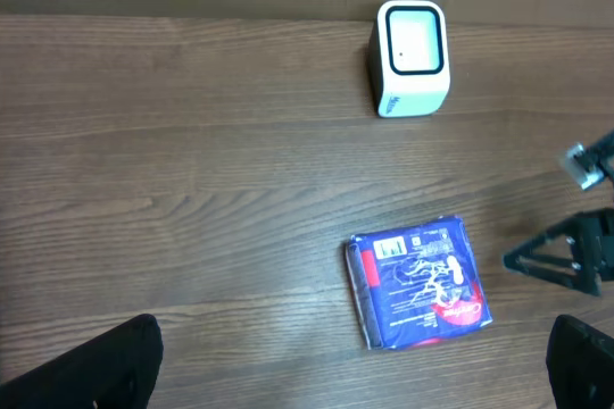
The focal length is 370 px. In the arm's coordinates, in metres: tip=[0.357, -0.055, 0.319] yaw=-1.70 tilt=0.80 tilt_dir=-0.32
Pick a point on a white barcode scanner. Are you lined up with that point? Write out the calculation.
White barcode scanner: pixel (408, 64)
Going straight down, the gripper lands at: (289, 331)
Offset right in the picture ~ 0.123 m
Offset up in the picture ~ 0.310 m
Picture right, in the arm's axes = (cos(yaw), sin(yaw)) = (cos(-1.70), sin(-1.70)) = (-0.129, -0.992)
Picture up, in the arm's axes = (-sin(yaw), cos(yaw)) = (0.992, -0.129)
Move = offset right * picture right + offset up * picture up = 0.123 * (-0.129, -0.992) + 0.310 * (0.992, -0.129) = (0.292, -0.162) m
Goal = tip + move = (0.357, -0.055) + (0.292, -0.162) = (0.649, -0.217) m
Length of the move = sqrt(0.292**2 + (-0.162)**2) = 0.334 m
Lined up (within 0.02 m)? 0.334 >= 0.02, so no
